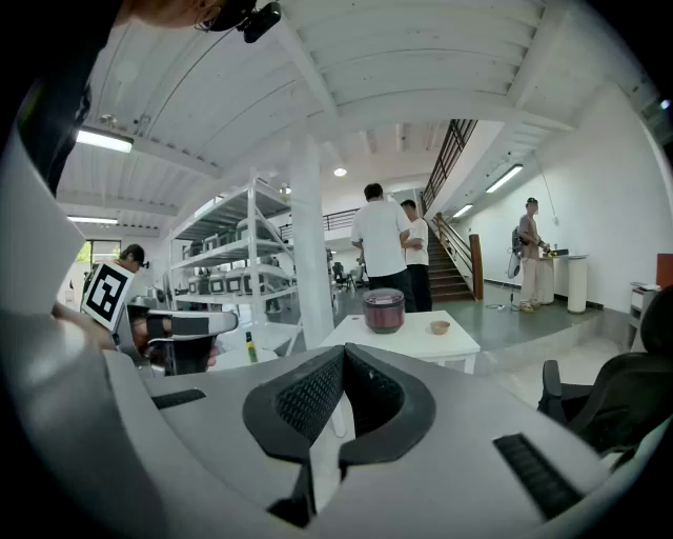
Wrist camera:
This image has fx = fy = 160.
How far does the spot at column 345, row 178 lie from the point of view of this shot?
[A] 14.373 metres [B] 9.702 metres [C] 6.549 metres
C
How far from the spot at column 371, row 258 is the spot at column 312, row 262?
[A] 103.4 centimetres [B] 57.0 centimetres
B
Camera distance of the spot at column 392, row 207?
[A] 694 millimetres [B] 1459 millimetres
B
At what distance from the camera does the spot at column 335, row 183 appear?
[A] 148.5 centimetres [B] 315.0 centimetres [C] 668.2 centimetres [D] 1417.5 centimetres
C
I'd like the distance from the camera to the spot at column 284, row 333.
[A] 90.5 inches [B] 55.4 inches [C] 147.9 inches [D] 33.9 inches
B
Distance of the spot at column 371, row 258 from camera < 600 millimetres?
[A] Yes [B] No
B
